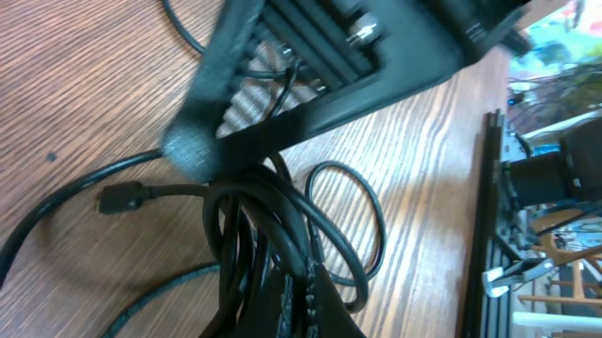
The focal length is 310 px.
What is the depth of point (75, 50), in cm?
18.0
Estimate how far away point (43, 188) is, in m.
0.15
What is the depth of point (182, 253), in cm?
18.3
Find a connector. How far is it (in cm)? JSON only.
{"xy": [122, 197], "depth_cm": 16.5}
